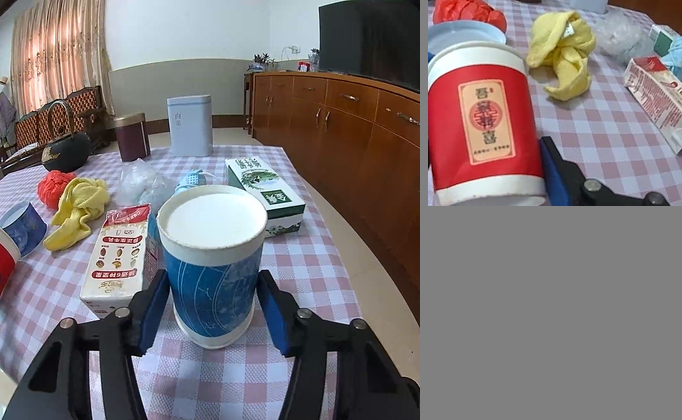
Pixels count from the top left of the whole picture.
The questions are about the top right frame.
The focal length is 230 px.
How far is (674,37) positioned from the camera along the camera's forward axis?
1.126 feet

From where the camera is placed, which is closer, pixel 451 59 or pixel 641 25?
pixel 451 59

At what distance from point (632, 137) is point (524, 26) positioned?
8.45 inches

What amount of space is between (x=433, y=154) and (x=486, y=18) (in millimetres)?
181

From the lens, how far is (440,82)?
0.341 ft

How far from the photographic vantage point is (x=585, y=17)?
1.329 feet

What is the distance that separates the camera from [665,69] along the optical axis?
24.8cm

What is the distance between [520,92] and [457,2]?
18.6cm

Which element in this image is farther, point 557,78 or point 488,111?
point 557,78

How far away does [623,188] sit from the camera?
15.9 cm

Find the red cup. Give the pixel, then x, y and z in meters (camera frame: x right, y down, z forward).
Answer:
(485, 127), at (-0.029, 0.011, 0.095)

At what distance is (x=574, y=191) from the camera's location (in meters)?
0.08

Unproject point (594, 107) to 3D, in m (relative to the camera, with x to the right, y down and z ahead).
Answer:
(0.039, 0.005, 0.219)

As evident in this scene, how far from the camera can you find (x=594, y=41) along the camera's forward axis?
24.8 centimetres

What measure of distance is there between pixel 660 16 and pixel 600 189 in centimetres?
128.1

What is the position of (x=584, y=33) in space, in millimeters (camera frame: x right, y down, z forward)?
(34, -72, 237)

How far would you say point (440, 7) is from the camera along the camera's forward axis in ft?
0.72

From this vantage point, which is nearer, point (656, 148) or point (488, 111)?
point (488, 111)
